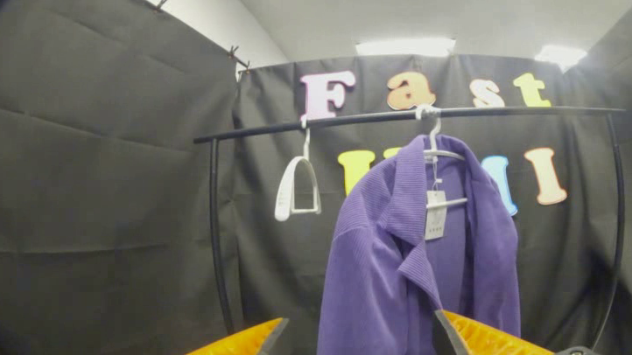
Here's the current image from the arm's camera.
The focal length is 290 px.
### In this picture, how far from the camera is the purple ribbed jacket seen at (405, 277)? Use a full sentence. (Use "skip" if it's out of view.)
The camera is separated from the purple ribbed jacket seen at (405, 277) by 0.327 metres.

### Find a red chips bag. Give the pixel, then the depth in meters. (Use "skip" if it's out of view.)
skip

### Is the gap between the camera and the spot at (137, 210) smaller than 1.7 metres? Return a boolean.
true

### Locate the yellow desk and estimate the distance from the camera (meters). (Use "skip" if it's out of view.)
skip

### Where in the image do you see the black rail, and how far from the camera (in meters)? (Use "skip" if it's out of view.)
(405, 115), 0.452 metres

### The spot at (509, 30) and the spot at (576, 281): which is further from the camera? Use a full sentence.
Ranking the spot at (509, 30) and the spot at (576, 281) by depth, the farther comes out as the spot at (509, 30).

